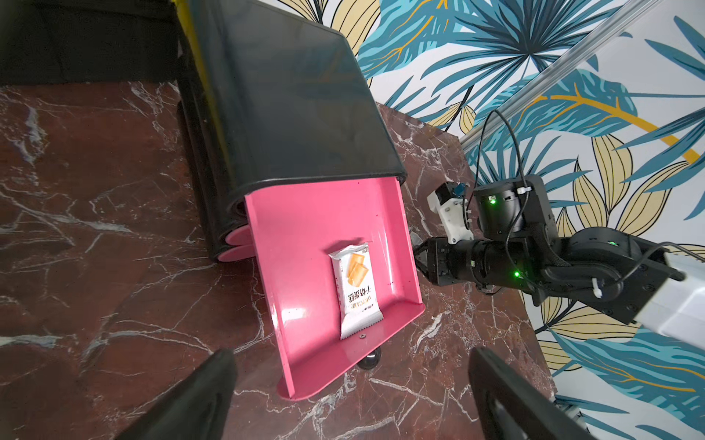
Tell me how far into the scene the spot at (261, 162) sits, measured from the camera. -> 18 cm, roughly.
How much distance separates the camera from the spot at (235, 402)? -> Somewhere near 26 cm.
how much deeper in the frame is the spot at (495, 162) than the spot at (588, 360) -> The spot at (495, 162) is farther by 21 cm.
Identify whichever of the spot at (493, 166) and the spot at (174, 359) lies farther from the camera. -> The spot at (493, 166) is the farther one.
Now find how far the spot at (83, 23) is from the spot at (235, 402). -> Best guess: 40 cm.
Between the spot at (174, 359) and the spot at (261, 162), how far is it? -> 22 cm
Report the depth value at the spot at (83, 23). -> Around 25 cm.
